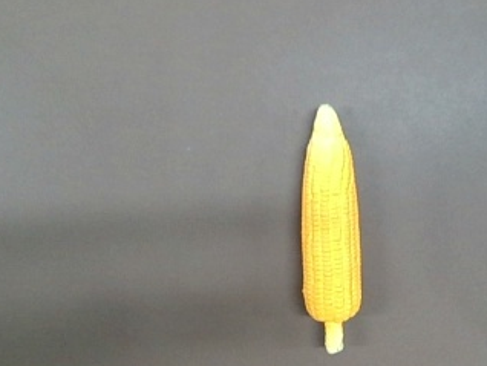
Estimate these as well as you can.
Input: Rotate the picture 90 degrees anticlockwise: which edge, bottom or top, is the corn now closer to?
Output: top
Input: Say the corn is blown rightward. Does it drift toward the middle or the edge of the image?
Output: the edge
